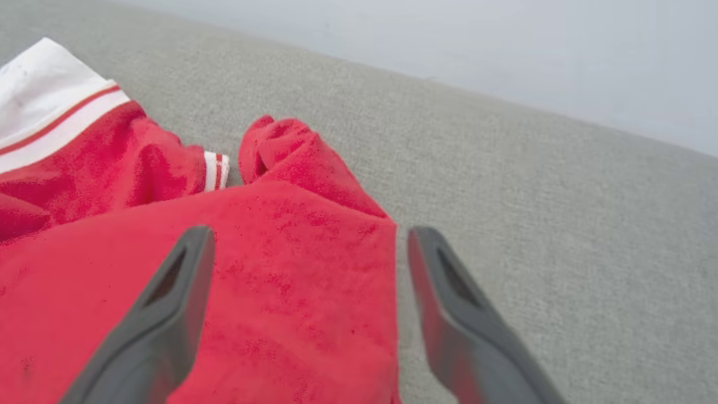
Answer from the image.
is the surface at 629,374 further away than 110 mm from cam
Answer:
Yes
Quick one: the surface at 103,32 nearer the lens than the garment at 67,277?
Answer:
No
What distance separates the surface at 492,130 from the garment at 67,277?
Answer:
About 293 mm
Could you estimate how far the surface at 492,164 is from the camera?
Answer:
About 332 mm
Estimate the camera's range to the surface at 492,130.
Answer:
About 367 mm
